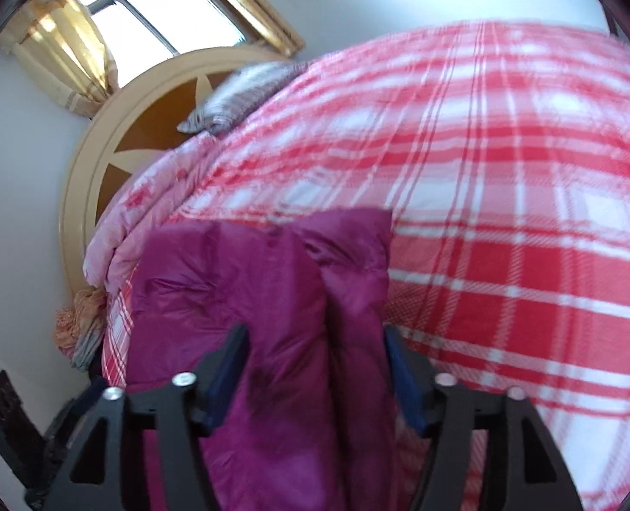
depth to the spot at <362, 50>: 71.1 cm
depth to the spot at <509, 372>: 9.5 cm
depth to the spot at <445, 157>: 20.8 cm
depth to the spot at <134, 125>: 85.1 cm
depth to the spot at <362, 129>: 32.1 cm
depth to the spot at <370, 121>: 32.4 cm
the spot at <362, 129> / the spot at <445, 157> distance: 15.0 cm
camera-to-spot at <206, 74> distance: 102.7 cm
